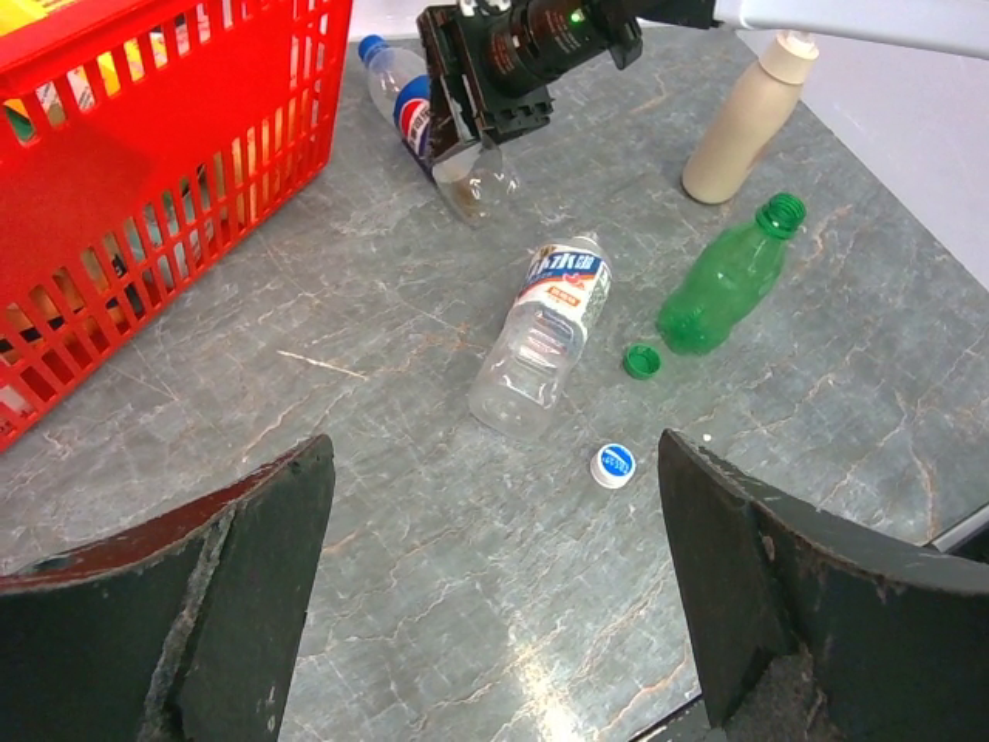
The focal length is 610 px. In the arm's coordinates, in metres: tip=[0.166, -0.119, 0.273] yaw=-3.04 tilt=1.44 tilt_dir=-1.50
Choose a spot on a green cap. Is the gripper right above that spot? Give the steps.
Green cap: at (643, 362)
Where the gripper would land: (404, 637)
Gap right in the picture ≈ 0.183 m
Gap up in the picture ≈ 0.221 m
Picture right, in the arm's axes = (cos(yaw), sin(yaw)) = (cos(-3.04), sin(-3.04)) = (-0.995, -0.101)
Picture up, in the arm's axes = (-sin(yaw), cos(yaw)) = (0.101, -0.995)
Move = gap right × picture right + gap up × picture up = 0.183 × (-0.995, -0.101) + 0.221 × (0.101, -0.995) = (-0.160, -0.238) m
Target = tip + move = (0.166, -0.119) + (-0.160, -0.238) = (0.006, -0.357) m
Length of the move = √((-0.160)² + (-0.238)²) = 0.287 m
Lined up (within 0.02 m)? 0.287 ≥ 0.02, so no
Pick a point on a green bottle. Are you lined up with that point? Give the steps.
Green bottle: at (739, 266)
Where the gripper would land: (404, 637)
Gap right in the picture ≈ 0.216 m
Gap up in the picture ≈ 0.241 m
Picture right, in the arm's axes = (cos(yaw), sin(yaw)) = (cos(-3.04), sin(-3.04)) = (-0.995, -0.101)
Picture up, in the arm's axes = (-sin(yaw), cos(yaw)) = (0.101, -0.995)
Move = gap right × picture right + gap up × picture up = 0.216 × (-0.995, -0.101) + 0.241 × (0.101, -0.995) = (-0.191, -0.262) m
Target = tip + move = (0.166, -0.119) + (-0.191, -0.262) = (-0.025, -0.381) m
Length of the move = √((-0.191)² + (-0.262)²) = 0.324 m
Lined up (within 0.02 m)? 0.324 ≥ 0.02, so no
